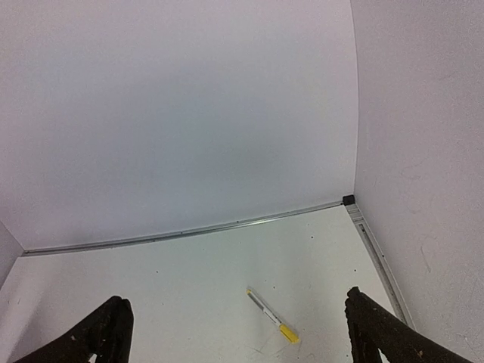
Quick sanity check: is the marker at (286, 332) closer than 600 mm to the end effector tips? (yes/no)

yes

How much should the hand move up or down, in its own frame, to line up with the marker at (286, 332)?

down by 317 mm

